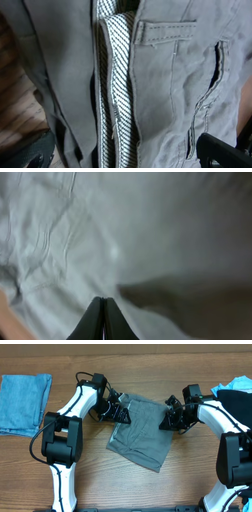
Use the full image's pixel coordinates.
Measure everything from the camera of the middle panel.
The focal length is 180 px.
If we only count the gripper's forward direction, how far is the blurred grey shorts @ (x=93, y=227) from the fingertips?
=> 5.1 cm
